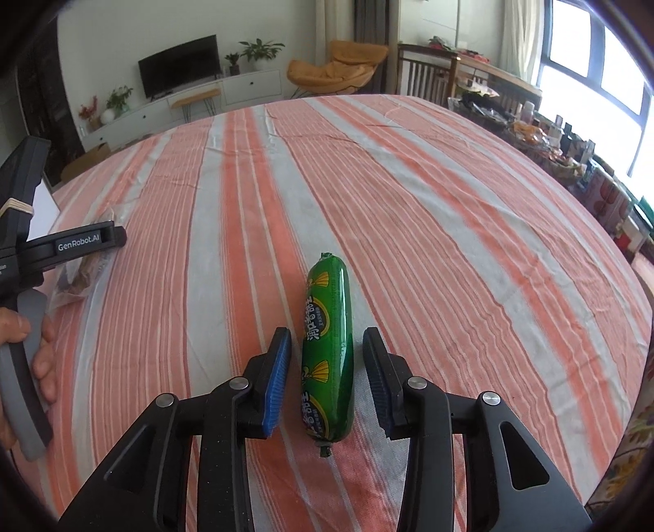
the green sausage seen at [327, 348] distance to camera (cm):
9.9
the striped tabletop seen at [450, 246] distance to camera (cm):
16.9
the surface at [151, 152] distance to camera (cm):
32.4
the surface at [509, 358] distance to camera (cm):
11.2
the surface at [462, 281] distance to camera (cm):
14.8
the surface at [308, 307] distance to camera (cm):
11.6
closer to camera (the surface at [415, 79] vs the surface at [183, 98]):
surface at [415, 79]
